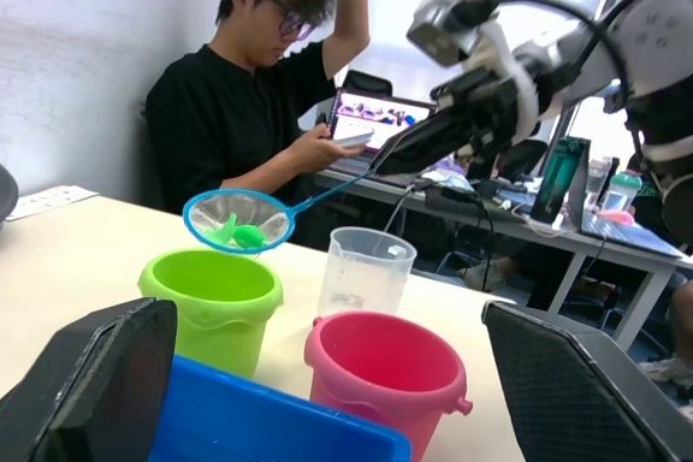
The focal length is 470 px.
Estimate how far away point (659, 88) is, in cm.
32.5
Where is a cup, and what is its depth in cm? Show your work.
Location: (371, 261)
Edge pixels: (326, 269), (405, 283)
Size in the image = √((405 - 326)² + (283 - 269)²) = 80 px
True size ≈ 9.4 cm
Depth = focal length · true size / size in the image = 470 · 9.4 / 80 = 55.2 cm
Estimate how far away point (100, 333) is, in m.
0.073
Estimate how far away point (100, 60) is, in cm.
90.5
